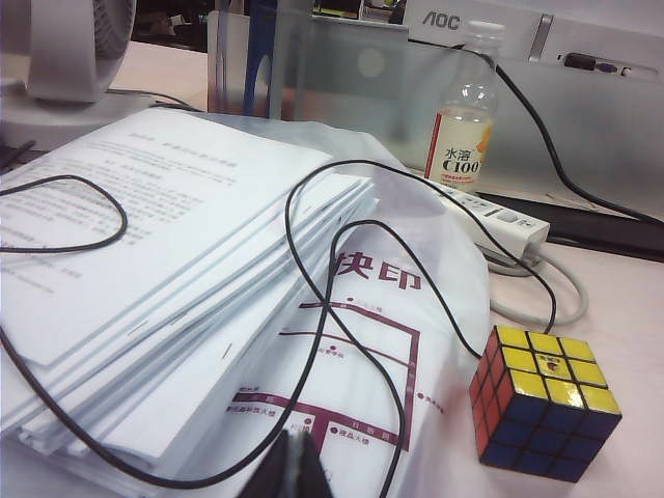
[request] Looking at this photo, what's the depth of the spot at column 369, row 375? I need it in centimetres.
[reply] 27.7cm
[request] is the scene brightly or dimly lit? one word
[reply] Brightly
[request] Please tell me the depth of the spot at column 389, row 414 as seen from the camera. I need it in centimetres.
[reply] 25.8cm
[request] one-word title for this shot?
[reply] Desktop
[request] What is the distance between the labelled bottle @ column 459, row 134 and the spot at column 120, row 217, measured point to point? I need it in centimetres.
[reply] 36.7cm
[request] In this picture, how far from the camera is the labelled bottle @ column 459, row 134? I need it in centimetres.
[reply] 52.2cm
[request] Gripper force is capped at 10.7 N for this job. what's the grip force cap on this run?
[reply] The grip force is capped at 10.7 N.
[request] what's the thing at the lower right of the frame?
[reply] a Rubik's cube
